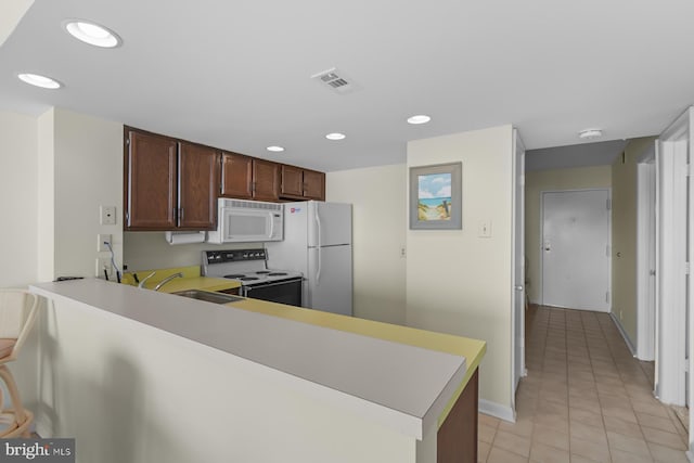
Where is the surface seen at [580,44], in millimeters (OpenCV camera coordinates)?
(924, -737, 1280)

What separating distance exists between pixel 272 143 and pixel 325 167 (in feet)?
3.90

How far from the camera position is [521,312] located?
8.96 feet

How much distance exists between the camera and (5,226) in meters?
2.08

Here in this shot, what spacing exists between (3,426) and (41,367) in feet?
1.06

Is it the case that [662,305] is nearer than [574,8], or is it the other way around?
[574,8]

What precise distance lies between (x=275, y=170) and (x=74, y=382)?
245 centimetres

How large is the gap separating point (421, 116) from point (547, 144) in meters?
1.46

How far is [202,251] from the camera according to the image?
3283mm

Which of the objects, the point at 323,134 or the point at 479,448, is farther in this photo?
the point at 323,134

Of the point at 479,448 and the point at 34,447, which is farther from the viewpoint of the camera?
the point at 479,448

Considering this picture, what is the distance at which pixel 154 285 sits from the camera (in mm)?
2768

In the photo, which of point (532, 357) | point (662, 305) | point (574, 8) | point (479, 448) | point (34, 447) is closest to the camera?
point (574, 8)

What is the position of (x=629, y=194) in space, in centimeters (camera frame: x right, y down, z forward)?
(330, -43, 378)

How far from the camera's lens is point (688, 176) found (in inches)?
88.0

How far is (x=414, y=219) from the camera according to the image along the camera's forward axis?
269 cm

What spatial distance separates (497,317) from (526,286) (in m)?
3.71

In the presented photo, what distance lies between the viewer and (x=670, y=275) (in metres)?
2.42

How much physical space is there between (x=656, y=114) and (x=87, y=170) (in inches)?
146

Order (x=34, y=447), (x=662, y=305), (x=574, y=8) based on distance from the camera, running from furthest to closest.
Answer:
1. (x=662, y=305)
2. (x=34, y=447)
3. (x=574, y=8)

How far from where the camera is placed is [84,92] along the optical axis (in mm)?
1768

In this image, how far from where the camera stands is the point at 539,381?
2.82m

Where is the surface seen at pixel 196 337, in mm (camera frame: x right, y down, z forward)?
(-469, 332, 1011)
